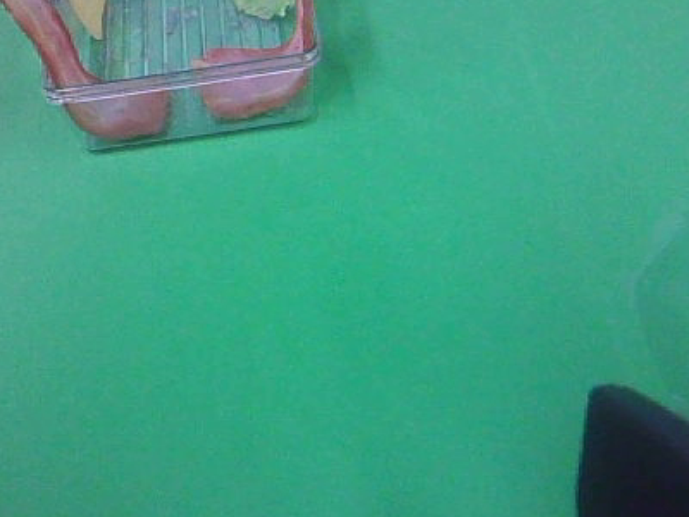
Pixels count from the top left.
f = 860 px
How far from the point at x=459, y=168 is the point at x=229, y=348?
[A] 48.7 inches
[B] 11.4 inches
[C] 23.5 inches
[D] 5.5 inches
D
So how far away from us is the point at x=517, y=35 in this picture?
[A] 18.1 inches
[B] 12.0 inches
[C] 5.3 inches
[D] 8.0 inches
A
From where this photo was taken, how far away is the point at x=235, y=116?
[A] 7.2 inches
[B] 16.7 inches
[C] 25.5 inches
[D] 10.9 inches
B
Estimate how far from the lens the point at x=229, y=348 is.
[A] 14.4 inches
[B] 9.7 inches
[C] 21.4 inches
A
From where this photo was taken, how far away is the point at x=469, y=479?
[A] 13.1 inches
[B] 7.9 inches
A
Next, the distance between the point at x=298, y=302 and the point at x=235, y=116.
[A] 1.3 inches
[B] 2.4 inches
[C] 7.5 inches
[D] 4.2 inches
D
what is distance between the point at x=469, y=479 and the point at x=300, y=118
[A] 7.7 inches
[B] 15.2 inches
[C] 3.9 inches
A
